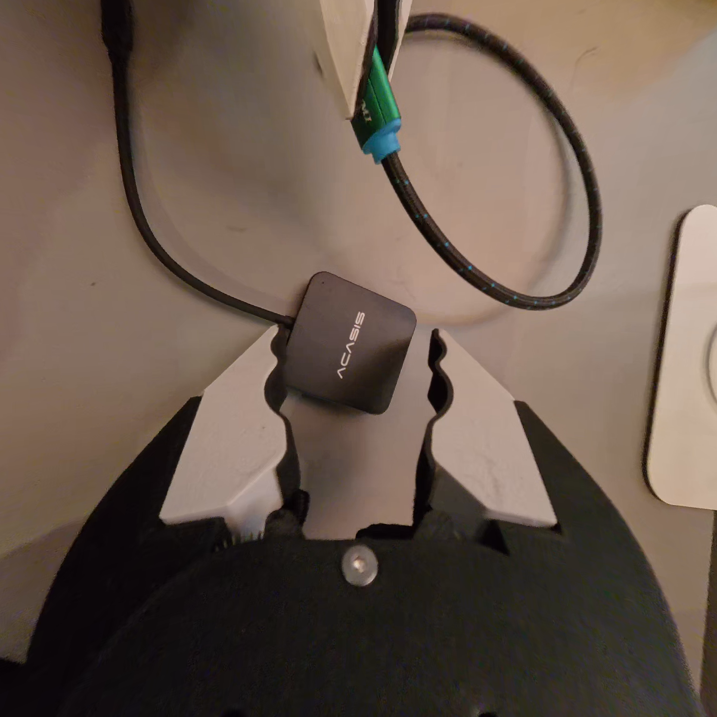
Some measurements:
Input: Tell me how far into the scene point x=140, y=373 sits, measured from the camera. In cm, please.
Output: about 14.2 cm
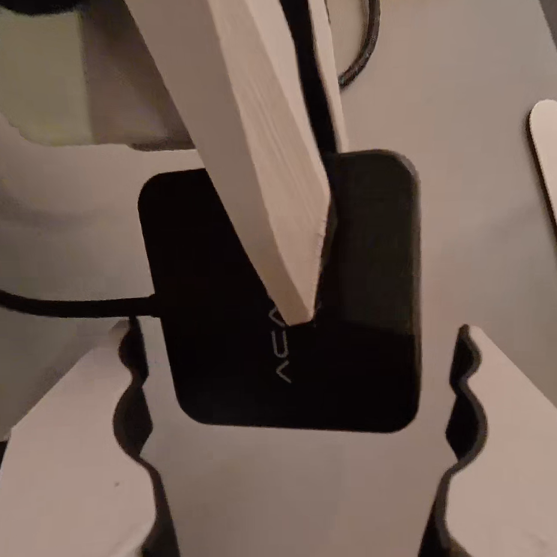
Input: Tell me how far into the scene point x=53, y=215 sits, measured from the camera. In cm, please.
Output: about 20.1 cm
